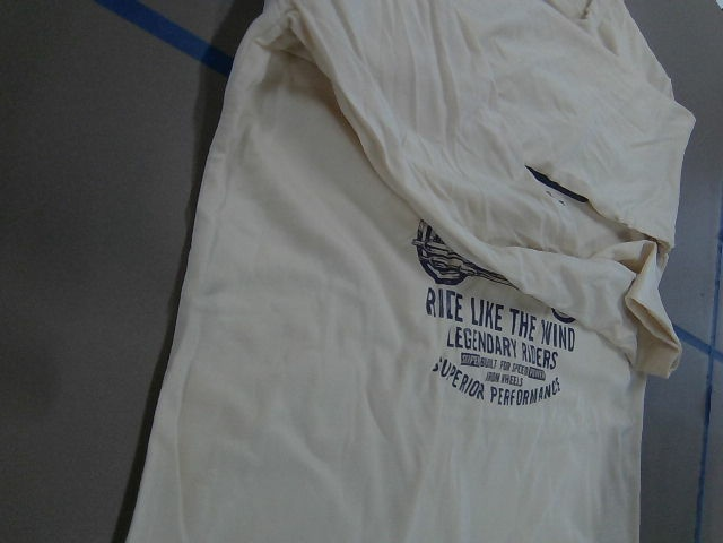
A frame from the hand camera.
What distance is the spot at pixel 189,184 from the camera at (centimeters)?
The spot at pixel 189,184 sits about 22cm away.
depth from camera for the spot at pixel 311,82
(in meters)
Roughly 0.26m.
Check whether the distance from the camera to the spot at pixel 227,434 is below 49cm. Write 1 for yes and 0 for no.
1
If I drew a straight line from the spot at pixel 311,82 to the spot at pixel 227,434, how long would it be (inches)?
That's roughly 7in.
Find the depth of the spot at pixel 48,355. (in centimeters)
Looks like 19cm.
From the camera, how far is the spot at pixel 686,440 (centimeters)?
I'd estimate 50cm.
